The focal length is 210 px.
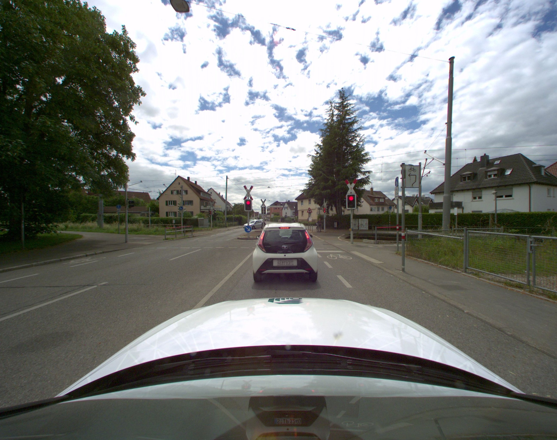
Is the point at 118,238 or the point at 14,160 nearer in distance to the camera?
the point at 14,160

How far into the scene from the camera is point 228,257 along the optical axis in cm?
871

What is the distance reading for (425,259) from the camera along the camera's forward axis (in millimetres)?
7274

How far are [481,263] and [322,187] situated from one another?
65.2 ft

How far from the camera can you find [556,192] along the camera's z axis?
29.0 meters

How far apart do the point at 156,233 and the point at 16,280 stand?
16636 mm

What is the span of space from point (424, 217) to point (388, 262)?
20.4 metres

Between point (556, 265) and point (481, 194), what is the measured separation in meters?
33.2

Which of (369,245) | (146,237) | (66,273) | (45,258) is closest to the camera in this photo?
(66,273)

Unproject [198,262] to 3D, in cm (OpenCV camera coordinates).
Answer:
(-316, 160, 782)

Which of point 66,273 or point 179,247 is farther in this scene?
point 179,247

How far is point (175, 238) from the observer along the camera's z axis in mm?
17784

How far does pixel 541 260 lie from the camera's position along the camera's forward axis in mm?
6352

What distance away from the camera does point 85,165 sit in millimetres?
10200

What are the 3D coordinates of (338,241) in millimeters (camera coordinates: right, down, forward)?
(4203, 1695, 15637)

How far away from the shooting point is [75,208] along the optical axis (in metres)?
13.9

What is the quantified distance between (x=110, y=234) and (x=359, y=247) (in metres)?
23.7

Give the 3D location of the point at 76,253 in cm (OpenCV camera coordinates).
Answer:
(-960, 161, 973)

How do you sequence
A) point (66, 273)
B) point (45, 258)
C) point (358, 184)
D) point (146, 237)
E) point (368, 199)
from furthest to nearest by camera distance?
point (368, 199), point (358, 184), point (146, 237), point (45, 258), point (66, 273)

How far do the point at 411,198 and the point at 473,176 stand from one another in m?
39.4

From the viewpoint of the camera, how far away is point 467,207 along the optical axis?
32216mm

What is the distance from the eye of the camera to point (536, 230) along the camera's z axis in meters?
20.0

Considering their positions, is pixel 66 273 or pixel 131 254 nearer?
pixel 66 273
